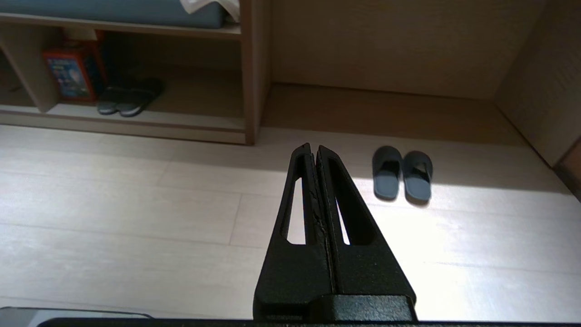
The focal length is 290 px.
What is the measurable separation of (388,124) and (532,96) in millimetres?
623

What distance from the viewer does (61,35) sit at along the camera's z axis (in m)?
1.158

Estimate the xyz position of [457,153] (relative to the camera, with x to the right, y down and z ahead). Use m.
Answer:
(0.681, -0.042, 1.192)

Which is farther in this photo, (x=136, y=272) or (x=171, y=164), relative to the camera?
(x=171, y=164)

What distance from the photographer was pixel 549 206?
1003mm

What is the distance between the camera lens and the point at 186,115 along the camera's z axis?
1.171m

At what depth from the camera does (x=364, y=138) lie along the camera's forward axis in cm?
123.6

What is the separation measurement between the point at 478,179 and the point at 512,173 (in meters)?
0.161

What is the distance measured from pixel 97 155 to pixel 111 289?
0.562 m

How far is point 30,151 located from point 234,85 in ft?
2.701

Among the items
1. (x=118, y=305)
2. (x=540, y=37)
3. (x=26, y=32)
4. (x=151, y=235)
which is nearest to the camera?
(x=118, y=305)

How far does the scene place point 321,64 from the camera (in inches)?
57.78

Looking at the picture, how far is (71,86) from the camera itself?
115.9cm

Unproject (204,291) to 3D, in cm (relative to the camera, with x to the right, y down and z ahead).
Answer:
(-22.1, 32.4, 73.6)

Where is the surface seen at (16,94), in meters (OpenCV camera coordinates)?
(-1.144, -0.285, 1.208)

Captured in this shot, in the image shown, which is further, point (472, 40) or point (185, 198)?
point (472, 40)

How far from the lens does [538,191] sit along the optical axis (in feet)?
3.461

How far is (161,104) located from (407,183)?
1.022m

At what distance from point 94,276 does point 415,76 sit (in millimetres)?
1525

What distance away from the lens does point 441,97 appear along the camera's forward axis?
4.978 ft

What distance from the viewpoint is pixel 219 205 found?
3.101 feet

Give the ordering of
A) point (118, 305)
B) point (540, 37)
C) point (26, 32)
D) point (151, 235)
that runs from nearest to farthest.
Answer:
point (118, 305) < point (151, 235) < point (26, 32) < point (540, 37)

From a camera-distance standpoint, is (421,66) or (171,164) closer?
(171,164)
